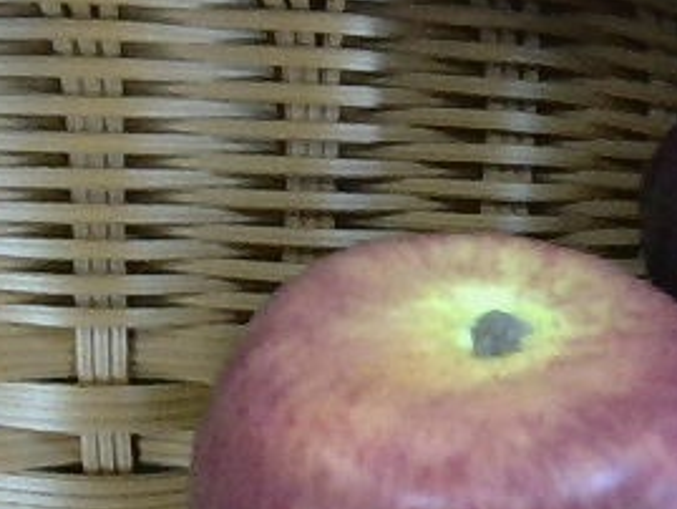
Along the camera's viewing axis, the spot at x=585, y=11 is 19.5 centimetres out.
The depth of the spot at x=132, y=54 is 18.2 centimetres.
From the look of it, the spot at x=454, y=449 is 13.4 centimetres from the camera.
Seen from the camera, the spot at x=169, y=364 lies at a depth of 19.3 centimetres.
The spot at x=439, y=500 lies at roughly 13.1 centimetres from the camera.
The distance from the spot at x=132, y=54 to the spot at x=358, y=18 is 3.6 centimetres.
The spot at x=585, y=11 and the spot at x=439, y=500 are 9.8 centimetres apart.
